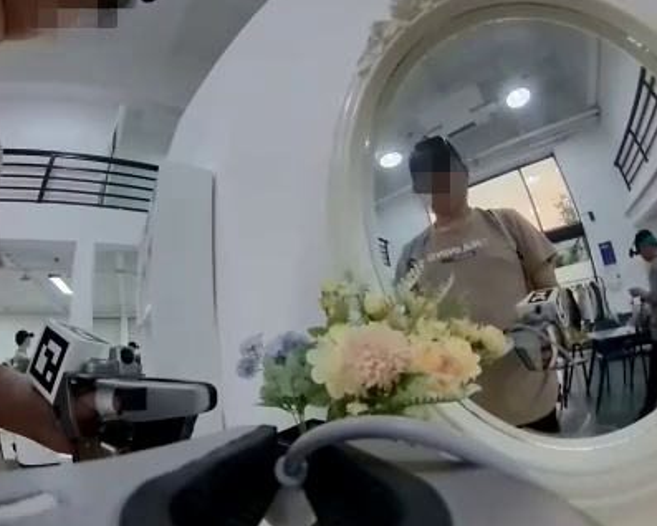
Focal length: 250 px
<question>How far back from the spot at pixel <80, 336> is the spot at pixel <123, 133> along the optical axis?
1. 5.738 m 2. 2.908 m</question>
<answer>2</answer>
<question>Work out how far the spot at pixel <214, 172> is from the camera's viewpoint.
1. 2.299 m 2. 1.160 m 3. 1.633 m</question>
<answer>2</answer>
<question>Let me know how far beyond the spot at pixel <427, 320> the spot at pixel <207, 148> sits along the viewing direction.
1. 0.707 m 2. 1.136 m</question>
<answer>2</answer>
<question>what depth is the spot at pixel <136, 419> at
1. 0.137 m 2. 0.067 m</question>
<answer>1</answer>
